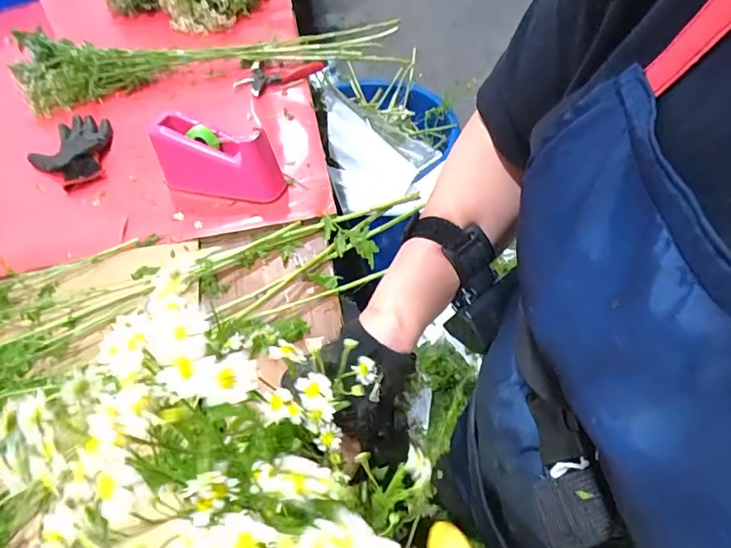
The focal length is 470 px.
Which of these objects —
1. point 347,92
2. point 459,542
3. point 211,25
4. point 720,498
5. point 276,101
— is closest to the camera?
point 720,498

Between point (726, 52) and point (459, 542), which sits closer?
point (726, 52)

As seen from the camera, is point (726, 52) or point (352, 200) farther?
point (352, 200)

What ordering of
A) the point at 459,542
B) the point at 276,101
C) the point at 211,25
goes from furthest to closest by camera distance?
the point at 211,25, the point at 276,101, the point at 459,542

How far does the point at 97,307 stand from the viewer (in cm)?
63.0

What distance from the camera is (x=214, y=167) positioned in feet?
2.408

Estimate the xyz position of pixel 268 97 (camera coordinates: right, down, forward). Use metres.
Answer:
(-0.199, -0.362, 0.971)

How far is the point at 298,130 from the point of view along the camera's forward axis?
3.124 feet

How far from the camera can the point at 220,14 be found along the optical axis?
1161mm

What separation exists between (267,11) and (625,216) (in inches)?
52.77

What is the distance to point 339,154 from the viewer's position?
1.116m

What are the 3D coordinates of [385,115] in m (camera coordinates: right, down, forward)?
(0.058, -0.448, 1.337)

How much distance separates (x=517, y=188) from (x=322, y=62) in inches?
31.68

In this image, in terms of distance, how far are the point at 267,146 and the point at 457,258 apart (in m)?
0.461

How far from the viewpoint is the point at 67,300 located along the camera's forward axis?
64.9cm

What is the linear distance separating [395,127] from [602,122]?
1.205 m

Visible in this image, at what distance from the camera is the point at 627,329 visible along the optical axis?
0.562ft

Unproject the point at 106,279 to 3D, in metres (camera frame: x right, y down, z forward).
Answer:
(-0.376, 0.008, 0.685)

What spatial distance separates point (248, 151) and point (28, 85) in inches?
24.28

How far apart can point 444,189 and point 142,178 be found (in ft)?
2.182

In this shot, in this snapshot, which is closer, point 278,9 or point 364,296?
point 364,296

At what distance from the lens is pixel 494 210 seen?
0.349 metres

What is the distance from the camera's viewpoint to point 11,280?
2.197 ft
